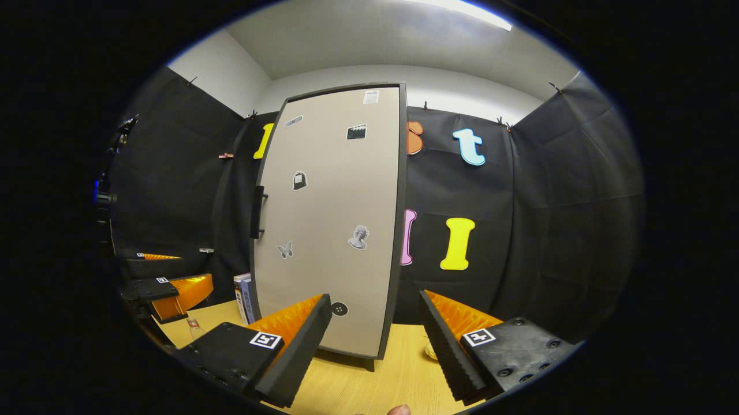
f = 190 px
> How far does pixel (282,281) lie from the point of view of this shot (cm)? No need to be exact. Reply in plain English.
Pixel (282,281) is at a depth of 36 centimeters.
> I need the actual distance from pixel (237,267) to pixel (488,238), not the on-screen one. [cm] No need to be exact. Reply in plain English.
From pixel (237,267) to pixel (488,238) it is 133 centimeters.
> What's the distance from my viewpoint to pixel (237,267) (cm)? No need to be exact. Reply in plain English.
The depth of pixel (237,267) is 78 centimeters.
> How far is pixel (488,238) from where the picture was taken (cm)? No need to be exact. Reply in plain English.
The distance between the lens and pixel (488,238) is 79 centimeters.
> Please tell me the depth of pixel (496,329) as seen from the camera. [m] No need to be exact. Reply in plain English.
Pixel (496,329) sits 0.06 meters from the camera.
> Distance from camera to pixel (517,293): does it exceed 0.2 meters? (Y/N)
Y
